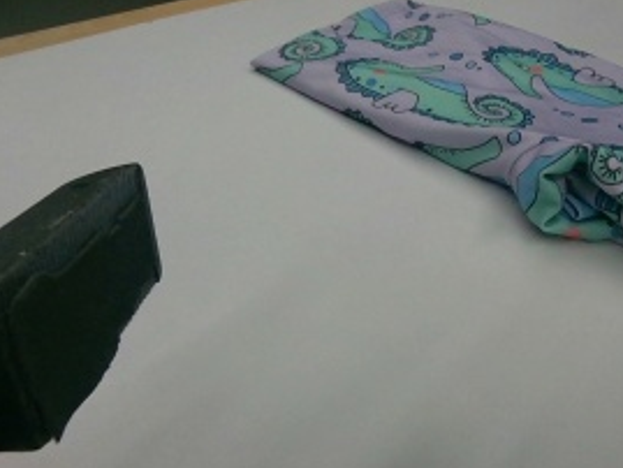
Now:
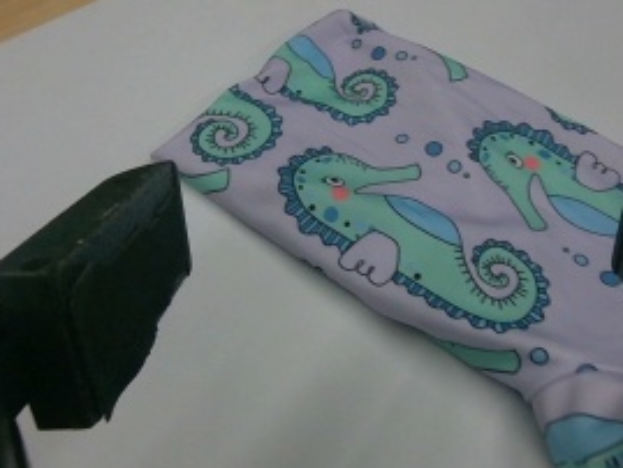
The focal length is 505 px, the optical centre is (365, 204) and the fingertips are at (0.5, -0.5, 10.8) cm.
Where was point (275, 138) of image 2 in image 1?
[339, 53]
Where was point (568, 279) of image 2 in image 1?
[552, 119]
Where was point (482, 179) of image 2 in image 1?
[492, 71]
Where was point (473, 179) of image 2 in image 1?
[484, 70]
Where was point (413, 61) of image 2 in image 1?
[449, 17]
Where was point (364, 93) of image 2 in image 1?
[410, 37]
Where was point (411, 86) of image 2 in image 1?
[445, 29]
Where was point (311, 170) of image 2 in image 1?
[361, 65]
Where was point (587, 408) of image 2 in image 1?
[545, 153]
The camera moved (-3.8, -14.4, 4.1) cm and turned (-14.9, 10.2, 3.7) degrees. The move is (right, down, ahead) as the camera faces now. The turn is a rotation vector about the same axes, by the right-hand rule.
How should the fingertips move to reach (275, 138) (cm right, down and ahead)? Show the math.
In image 1: (339, 53)
Lens distortion: small
Without the rotation = (339, 53) rotated by (14.9, -10.2, -3.7) degrees = (221, -108)
Shift in y = -108 − 138 = -246 px
Pixels from centre = -108 − 204 = -312 px
Depth = (focal length × move down − pixels from centre × move ahead) / shift = (505 × (-14.4) − (-312) × 4.1) / (-246) = (-7272 − (-1279.2)) / (-246) = -5992.8 / (-246) = 24.4 cm
Right of the camera = (x − centre x) × depth / focal length = (275 − 365) × 24.4 / 505 = -4.3 cm
Down from the camera = (y − centre y) × depth / focal length = (138 − 204) × 24.4 / 505 = -3.2 cm
Offset = (right, down, depth) − fingertips = (-4.3, -3.2, 24.4) − (0.5, -0.5, 10.8) = (-4.8, -2.7, 13.6) cm
Between the fingers? no
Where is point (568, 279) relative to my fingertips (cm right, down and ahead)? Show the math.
In image 1: (552, 119)
Lens distortion: small
Without the rotation = (552, 119) rotated by (14.9, -10.2, -3.7) degrees = (456, -28)
Shift in y = -28 − 279 = -307 px
Pixels from centre = -28 − 204 = -232 px
Depth = (focal length × move down − pixels from centre × move ahead) / shift = (505 × (-14.4) − (-232) × 4.1) / (-307) = (-7272 − (-951.2)) / (-307) = -6320.8 / (-307) = 20.6 cm
Right of the camera = (x − centre x) × depth / focal length = (568 − 365) × 20.6 / 505 = 8.3 cm
Down from the camera = (y − centre y) × depth / focal length = (279 − 204) × 20.6 / 505 = 3.1 cm
Offset = (right, down, depth) − fingertips = (8.3, 3.1, 20.6) − (0.5, -0.5, 10.8) = (7.8, 3.6, 9.8) cm
Between the fingers? no
